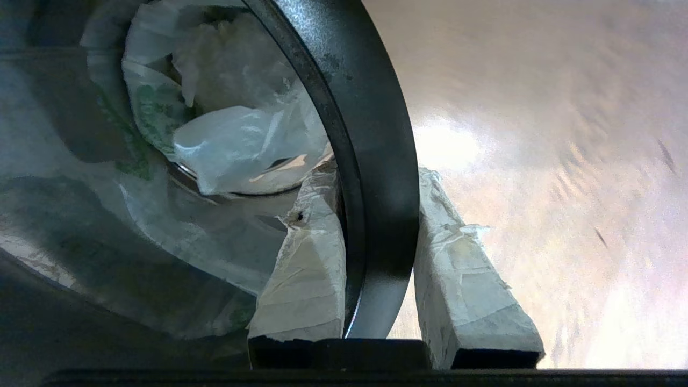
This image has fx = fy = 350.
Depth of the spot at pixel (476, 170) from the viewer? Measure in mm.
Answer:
It's about 776 millimeters away.
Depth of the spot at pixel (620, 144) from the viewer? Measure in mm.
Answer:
It's about 807 millimeters away.
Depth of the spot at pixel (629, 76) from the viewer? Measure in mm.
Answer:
It's about 745 millimeters away.
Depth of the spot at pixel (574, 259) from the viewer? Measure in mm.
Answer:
It's about 918 millimeters away.
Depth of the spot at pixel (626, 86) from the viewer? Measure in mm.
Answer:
It's about 755 millimeters away.
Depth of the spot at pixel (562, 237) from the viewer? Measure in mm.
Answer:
It's about 884 millimeters away.
